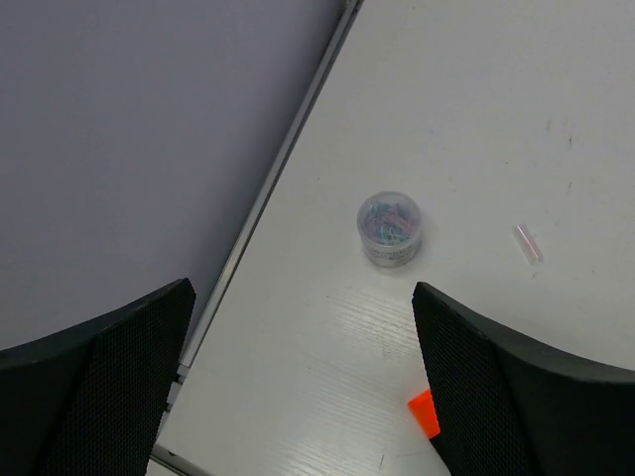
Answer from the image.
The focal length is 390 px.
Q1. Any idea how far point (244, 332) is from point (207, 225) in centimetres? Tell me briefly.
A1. I get 12.7 cm.

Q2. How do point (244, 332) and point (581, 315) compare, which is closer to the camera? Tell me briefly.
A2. Going with point (581, 315).

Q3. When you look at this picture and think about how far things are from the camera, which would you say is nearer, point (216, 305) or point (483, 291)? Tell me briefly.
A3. Looks like point (483, 291).

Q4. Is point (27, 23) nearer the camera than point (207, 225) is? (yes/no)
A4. Yes.

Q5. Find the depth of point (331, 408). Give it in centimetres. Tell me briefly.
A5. I'd estimate 35.3 cm.

